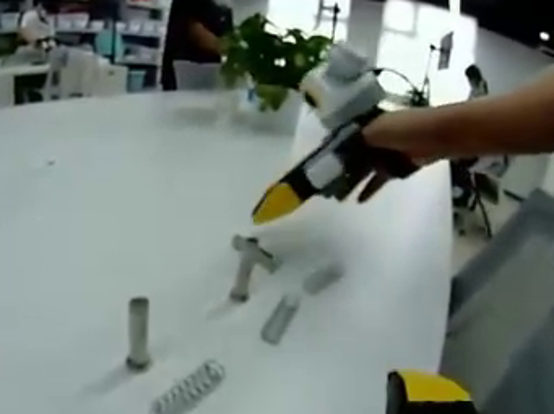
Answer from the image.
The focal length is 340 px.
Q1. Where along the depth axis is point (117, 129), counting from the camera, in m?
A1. 0.736 metres

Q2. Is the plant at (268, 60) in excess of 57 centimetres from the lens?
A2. yes

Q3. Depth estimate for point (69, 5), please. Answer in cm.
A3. 358.5 centimetres

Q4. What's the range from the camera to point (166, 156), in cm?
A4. 60.1 centimetres

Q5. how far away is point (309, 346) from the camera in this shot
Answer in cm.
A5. 25.8 centimetres

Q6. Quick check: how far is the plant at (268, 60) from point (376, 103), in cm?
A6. 65.7 centimetres

